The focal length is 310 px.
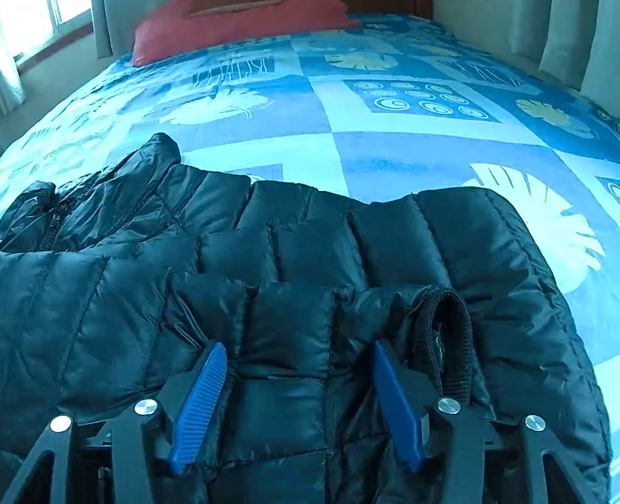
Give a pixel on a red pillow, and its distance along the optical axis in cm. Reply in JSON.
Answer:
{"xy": [245, 16], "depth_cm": 81.1}

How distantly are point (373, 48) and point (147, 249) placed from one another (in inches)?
25.52

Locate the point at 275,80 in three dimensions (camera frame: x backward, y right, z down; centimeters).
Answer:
(-39.5, -4.7, -24.8)

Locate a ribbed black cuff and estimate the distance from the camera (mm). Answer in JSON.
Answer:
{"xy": [447, 342], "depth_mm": 104}

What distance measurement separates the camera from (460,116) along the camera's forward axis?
0.970 ft

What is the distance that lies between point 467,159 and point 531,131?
0.527 ft

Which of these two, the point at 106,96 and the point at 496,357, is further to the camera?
the point at 106,96

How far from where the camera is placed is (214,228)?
0.530 feet

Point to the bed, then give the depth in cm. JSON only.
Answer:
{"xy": [425, 147], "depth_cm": 24.4}

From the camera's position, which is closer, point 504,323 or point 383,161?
point 504,323

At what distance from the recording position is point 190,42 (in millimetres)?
806

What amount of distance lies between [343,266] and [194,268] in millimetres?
65

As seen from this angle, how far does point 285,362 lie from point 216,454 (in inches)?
1.63

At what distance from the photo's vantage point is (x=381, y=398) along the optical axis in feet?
0.29

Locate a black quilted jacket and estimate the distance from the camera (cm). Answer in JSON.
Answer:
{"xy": [299, 258], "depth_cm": 13.3}

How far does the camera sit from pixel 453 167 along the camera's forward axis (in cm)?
22.3

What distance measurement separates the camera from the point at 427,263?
12.2cm

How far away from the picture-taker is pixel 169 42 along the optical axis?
31.85 inches

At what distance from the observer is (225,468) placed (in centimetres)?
8.0

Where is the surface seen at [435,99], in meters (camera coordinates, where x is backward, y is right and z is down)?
(-0.329, 0.157, -0.193)

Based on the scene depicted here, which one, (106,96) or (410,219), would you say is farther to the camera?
(106,96)
